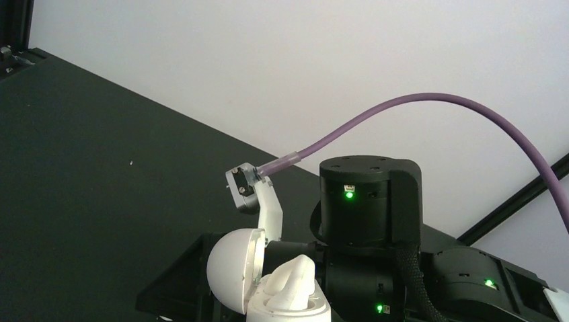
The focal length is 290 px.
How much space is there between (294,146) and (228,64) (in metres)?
0.228

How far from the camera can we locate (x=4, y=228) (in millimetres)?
260

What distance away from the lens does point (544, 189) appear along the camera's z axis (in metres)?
0.789

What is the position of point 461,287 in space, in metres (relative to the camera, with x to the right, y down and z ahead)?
(0.104, 0.075, 0.170)

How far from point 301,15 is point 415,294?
480 mm

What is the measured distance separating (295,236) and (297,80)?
301 millimetres

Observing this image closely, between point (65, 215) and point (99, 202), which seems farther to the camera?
point (99, 202)

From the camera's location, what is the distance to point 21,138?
337 mm

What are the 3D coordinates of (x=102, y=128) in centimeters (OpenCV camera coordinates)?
(-26.2, -4.6, 42.0)

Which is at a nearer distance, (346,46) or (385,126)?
(346,46)

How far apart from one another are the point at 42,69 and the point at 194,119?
23.9 cm

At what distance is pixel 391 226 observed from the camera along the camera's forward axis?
0.608 feet

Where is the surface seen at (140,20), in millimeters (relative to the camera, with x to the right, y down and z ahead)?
(-243, -237, 493)

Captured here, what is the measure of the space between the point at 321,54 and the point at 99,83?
0.395m

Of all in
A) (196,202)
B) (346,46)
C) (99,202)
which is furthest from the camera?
(346,46)

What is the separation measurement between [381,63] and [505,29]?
24.6 centimetres

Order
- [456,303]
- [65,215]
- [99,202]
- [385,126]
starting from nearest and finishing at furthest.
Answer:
[456,303], [65,215], [99,202], [385,126]

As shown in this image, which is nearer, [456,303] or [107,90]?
[456,303]

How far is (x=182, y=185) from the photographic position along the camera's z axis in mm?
421

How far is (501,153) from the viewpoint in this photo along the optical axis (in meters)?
0.735

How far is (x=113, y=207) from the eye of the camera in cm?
33.3

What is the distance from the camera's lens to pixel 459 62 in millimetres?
586

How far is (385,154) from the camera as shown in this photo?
70.0 cm
